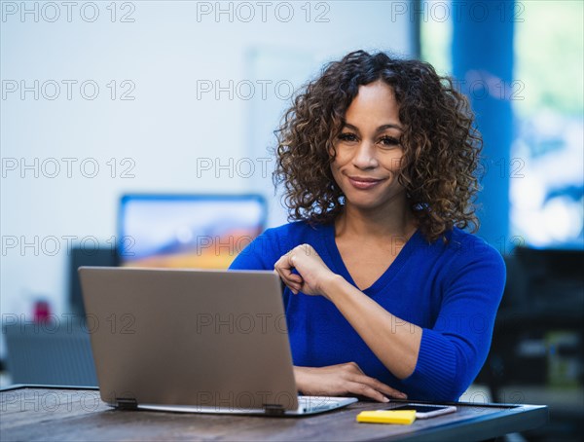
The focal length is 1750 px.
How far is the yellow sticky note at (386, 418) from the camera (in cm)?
260.9
